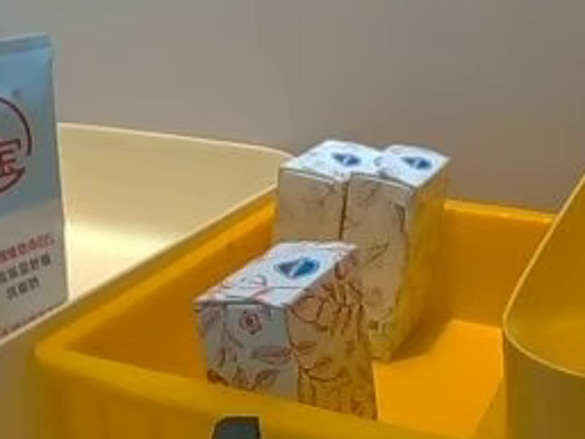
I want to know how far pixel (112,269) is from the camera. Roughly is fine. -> 24 inches
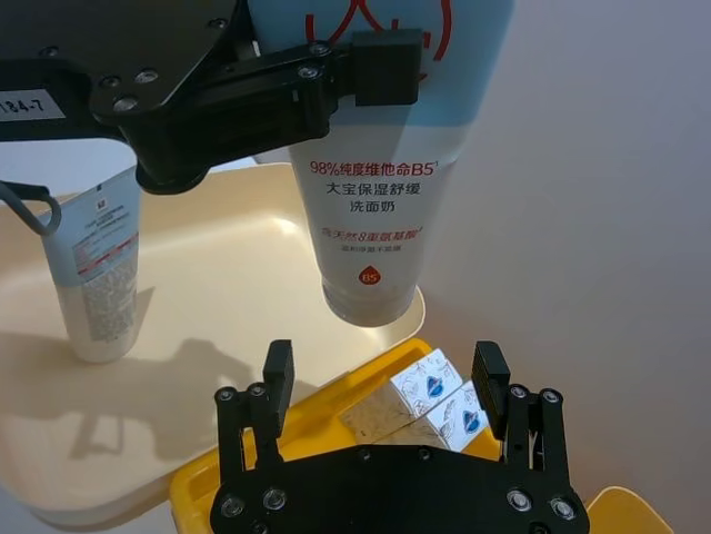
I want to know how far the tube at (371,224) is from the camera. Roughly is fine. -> 6 inches
